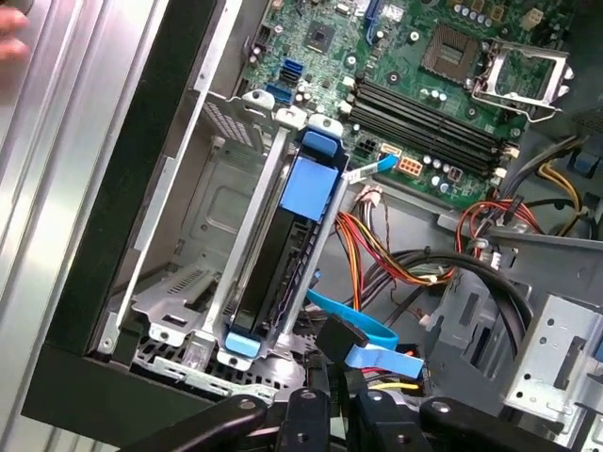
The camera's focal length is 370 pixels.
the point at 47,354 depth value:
0.162 m
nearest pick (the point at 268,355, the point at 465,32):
the point at 268,355
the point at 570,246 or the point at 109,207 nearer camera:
the point at 109,207
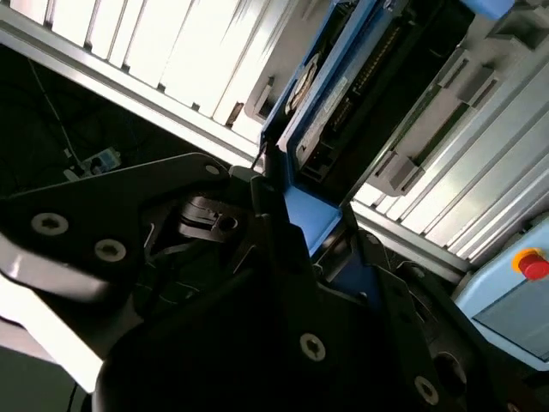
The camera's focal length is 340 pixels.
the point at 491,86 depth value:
0.318 m
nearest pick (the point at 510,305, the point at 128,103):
the point at 128,103
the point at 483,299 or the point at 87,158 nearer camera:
the point at 483,299
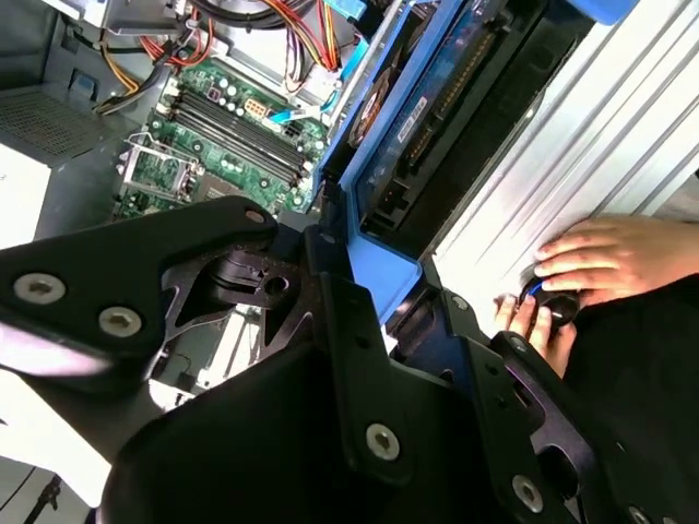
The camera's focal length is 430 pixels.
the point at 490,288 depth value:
0.530 m
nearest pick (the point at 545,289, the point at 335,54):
the point at 335,54
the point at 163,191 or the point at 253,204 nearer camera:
the point at 253,204
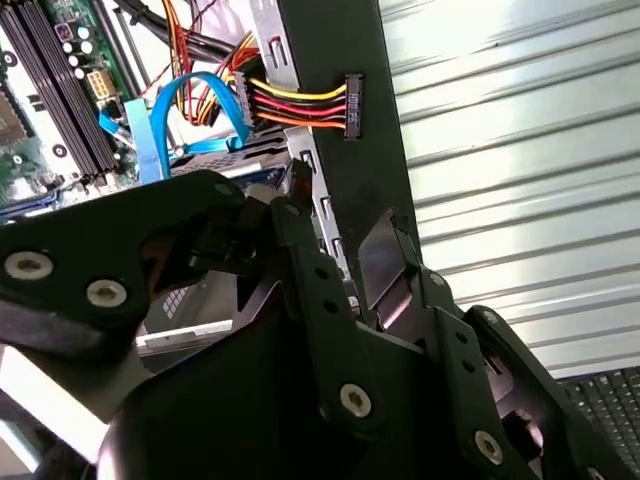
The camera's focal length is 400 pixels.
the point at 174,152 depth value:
0.272 m
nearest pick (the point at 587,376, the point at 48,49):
the point at 48,49
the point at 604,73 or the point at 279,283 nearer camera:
the point at 279,283
